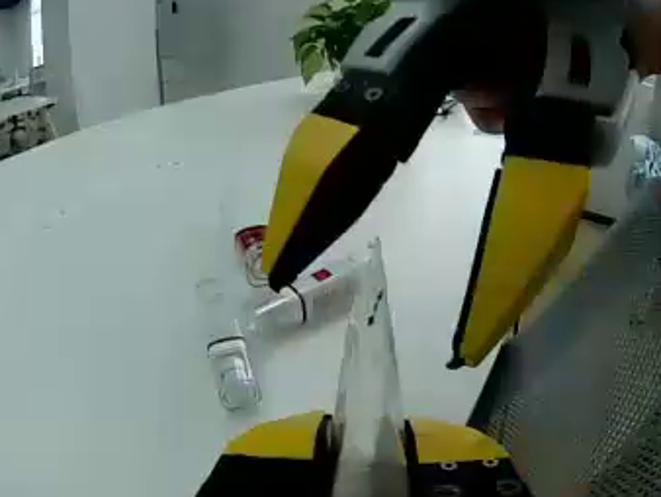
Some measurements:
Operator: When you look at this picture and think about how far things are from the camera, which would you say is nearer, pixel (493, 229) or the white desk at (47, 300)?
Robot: pixel (493, 229)
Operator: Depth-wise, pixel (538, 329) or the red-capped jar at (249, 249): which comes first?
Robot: pixel (538, 329)
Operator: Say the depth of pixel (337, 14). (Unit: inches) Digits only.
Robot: 38.7
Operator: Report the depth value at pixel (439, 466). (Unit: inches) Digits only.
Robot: 3.1
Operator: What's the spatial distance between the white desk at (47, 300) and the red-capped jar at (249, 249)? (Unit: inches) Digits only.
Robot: 8.8
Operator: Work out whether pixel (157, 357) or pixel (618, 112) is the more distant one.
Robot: pixel (157, 357)
